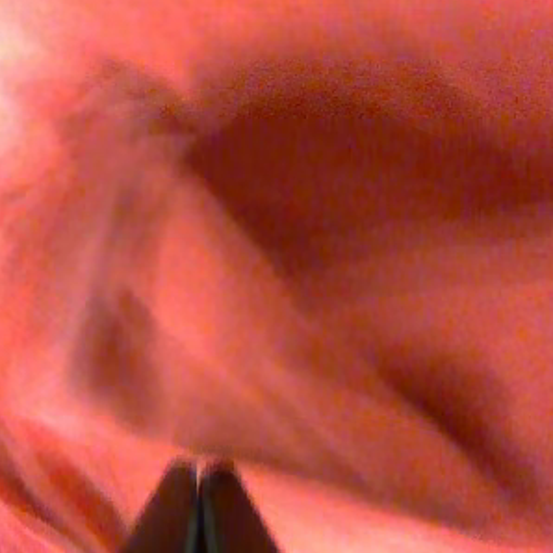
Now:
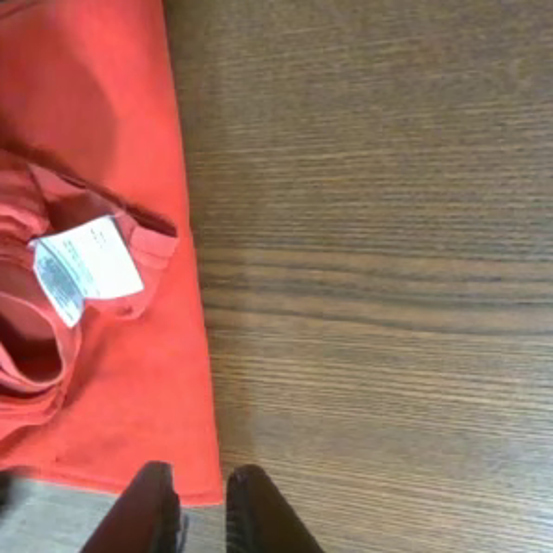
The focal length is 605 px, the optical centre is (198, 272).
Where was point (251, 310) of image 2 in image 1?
out of view
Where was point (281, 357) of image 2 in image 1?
out of view
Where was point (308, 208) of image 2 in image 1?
out of view
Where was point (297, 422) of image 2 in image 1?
out of view
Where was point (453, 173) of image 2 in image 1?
out of view
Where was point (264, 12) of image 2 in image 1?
out of view
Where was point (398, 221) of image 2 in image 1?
out of view
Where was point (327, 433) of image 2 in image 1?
out of view
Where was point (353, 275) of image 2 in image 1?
out of view
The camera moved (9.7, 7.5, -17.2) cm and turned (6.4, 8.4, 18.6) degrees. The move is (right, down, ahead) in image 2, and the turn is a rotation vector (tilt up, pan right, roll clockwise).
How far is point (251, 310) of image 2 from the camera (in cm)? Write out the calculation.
Same point in image 1: out of view, so can't triangulate
Depth ~ 26.2 cm
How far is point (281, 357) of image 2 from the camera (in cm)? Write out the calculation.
Same point in image 1: out of view, so can't triangulate
Depth ~ 26.0 cm
